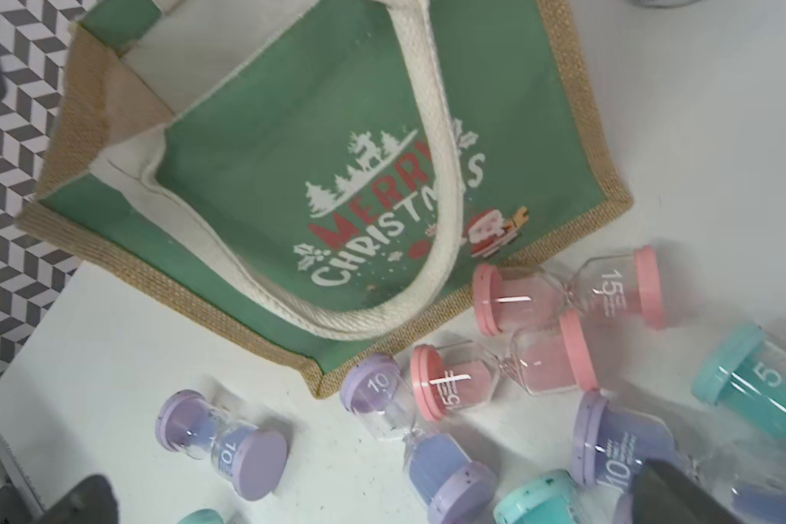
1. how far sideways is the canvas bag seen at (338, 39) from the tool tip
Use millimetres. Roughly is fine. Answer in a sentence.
With respect to the gripper tips, the lateral displacement of the canvas bag is 3 mm left.
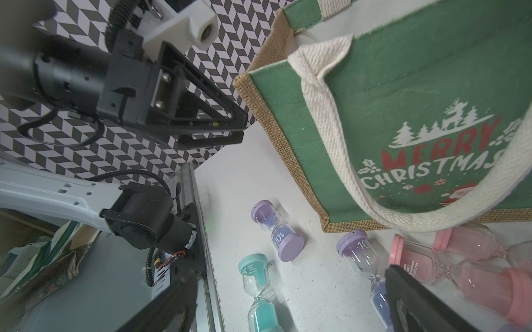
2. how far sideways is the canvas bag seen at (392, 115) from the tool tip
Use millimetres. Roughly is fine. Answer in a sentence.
With respect to the gripper tips, the lateral displacement of the canvas bag is 74 mm right.
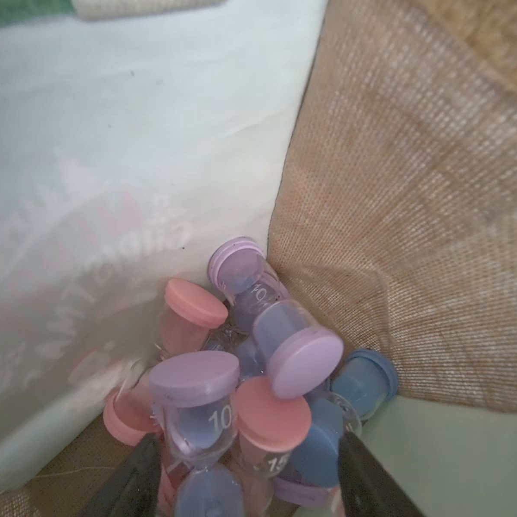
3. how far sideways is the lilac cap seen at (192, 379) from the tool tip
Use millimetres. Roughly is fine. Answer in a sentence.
With respect to the gripper tips, the lateral displacement of the lilac cap seen at (192, 379) is 17 mm left.
